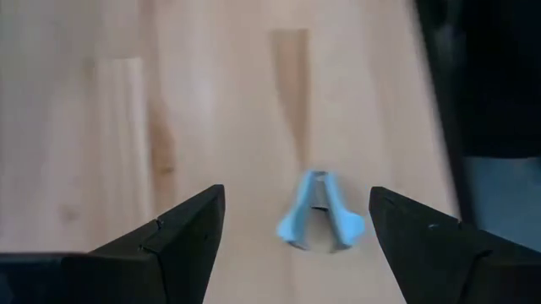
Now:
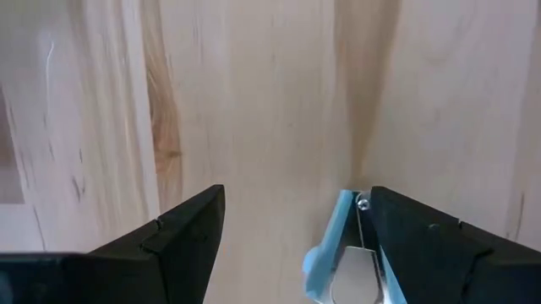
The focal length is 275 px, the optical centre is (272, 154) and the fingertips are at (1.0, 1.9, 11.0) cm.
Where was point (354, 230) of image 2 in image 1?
[314, 196]
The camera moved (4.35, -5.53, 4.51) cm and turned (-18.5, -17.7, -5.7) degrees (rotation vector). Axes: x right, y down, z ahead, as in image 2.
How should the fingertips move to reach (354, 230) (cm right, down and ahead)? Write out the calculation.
Match in image 1: (314, 196)
Lens distortion: small
Corrected for the turn = (314, 196) rotated by (18.5, 17.7, 5.7) degrees = (409, 115)
Parallax in y = 115 - 230 = -115 px
Pixels from centre = 115 - 154 = -39 px
Depth = (focal length · move down - pixels from centre · move ahead) / parallax = (275 · (-5.53) - (-39) · 4.51) / (-115) = (-1520.75 - (-175.89)) / (-115) = -1344.86 / (-115) = 11.7 cm
Right of the camera = (x - centre x) · depth / focal length = (354 - 272) · 11.7 / 275 = 3.5 cm
Down from the camera = (y - centre y) · depth / focal length = (230 - 154) · 11.7 / 275 = 3.2 cm
Offset = (right, down, depth) - fingertips = (3.5, 3.2, 11.7) - (1.0, 1.9, 11.0) = (2.5, 1.3, 0.7) cm
Between the fingers? maybe
